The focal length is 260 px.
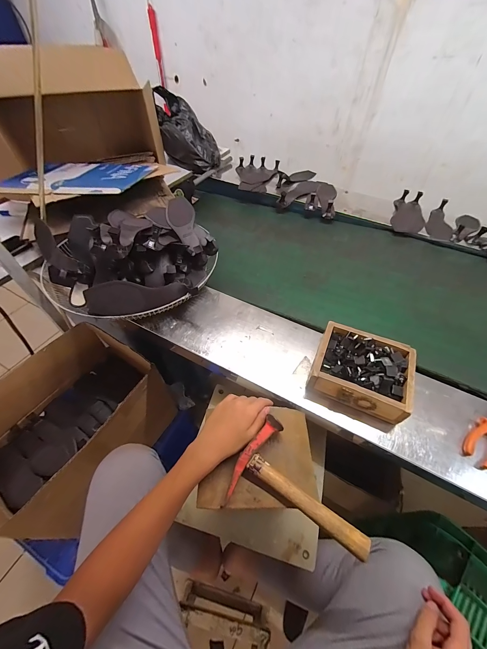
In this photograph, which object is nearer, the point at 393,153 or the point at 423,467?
the point at 423,467

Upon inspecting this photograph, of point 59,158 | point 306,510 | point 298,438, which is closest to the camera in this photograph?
point 306,510

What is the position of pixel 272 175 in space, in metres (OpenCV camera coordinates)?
(0.125, -0.651, 1.129)

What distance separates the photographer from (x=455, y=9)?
3.679 feet

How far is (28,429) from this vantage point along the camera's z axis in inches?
30.23

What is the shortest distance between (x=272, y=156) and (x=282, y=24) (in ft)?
1.975

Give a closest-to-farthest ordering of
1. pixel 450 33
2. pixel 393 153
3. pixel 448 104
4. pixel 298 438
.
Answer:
1. pixel 298 438
2. pixel 450 33
3. pixel 448 104
4. pixel 393 153

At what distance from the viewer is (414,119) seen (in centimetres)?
142.3

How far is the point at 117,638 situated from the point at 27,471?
1.734ft

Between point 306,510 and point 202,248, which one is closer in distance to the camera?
point 306,510

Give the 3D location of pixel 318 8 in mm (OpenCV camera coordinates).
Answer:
(376, -1576, 1291)

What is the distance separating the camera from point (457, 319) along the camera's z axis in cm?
68.4

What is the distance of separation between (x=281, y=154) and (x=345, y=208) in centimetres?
105.2

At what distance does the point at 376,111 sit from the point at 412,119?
0.194 m

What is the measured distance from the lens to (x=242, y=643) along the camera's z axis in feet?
2.174

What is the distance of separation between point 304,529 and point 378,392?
0.984 feet

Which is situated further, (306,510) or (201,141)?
(201,141)

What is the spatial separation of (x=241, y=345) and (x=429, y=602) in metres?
0.510

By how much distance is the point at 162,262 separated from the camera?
0.616 m

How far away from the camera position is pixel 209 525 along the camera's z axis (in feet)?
1.648

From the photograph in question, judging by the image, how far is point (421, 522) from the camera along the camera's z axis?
24.05 inches

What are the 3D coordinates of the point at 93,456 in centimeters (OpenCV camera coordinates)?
(-36.7, 32.5, 63.6)

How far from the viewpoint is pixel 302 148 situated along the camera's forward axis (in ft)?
5.546
